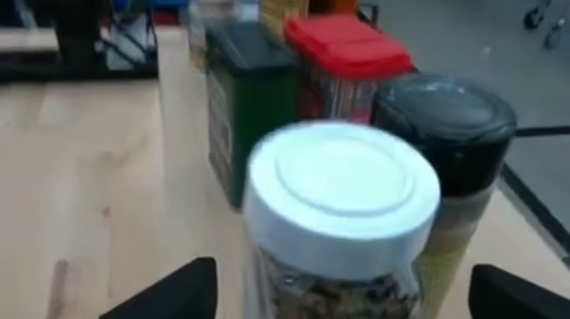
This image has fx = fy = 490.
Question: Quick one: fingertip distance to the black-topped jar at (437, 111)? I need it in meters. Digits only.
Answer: 0.065

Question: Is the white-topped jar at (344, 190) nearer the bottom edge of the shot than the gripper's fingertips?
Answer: no

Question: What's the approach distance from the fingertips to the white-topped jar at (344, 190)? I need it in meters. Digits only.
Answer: 0.005

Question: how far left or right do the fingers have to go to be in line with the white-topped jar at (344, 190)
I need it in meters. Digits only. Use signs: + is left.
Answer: 0.001

